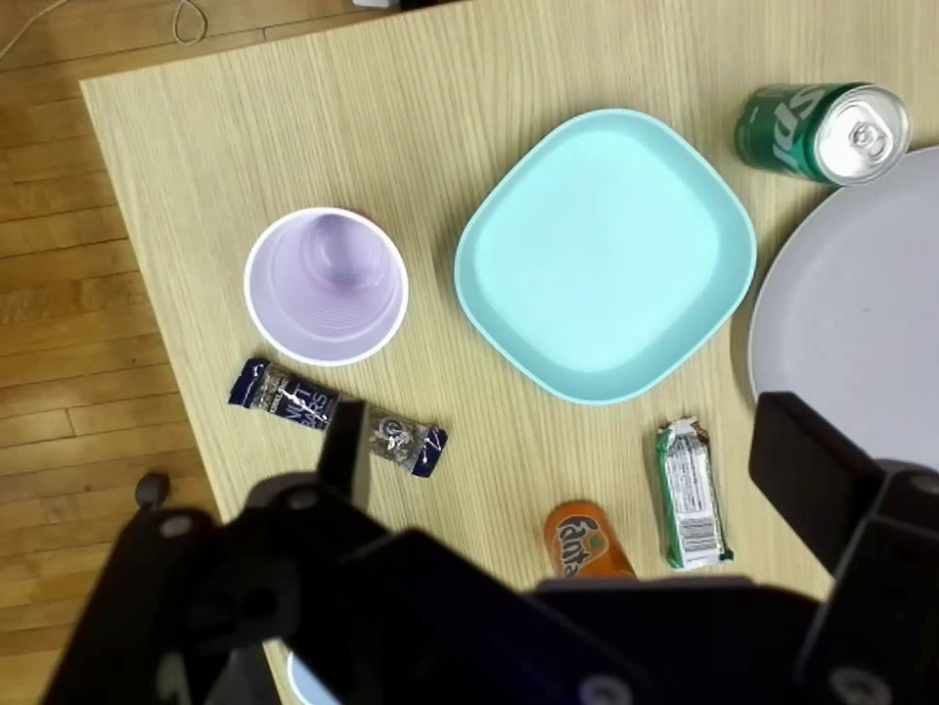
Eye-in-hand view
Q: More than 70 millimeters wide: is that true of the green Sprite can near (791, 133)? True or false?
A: false
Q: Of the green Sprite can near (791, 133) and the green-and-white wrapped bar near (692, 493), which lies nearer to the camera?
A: the green Sprite can
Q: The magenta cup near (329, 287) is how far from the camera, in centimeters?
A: about 51.5 centimeters
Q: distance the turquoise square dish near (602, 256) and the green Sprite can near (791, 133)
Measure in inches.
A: about 5.7 inches
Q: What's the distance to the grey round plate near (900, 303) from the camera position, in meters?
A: about 0.529 meters
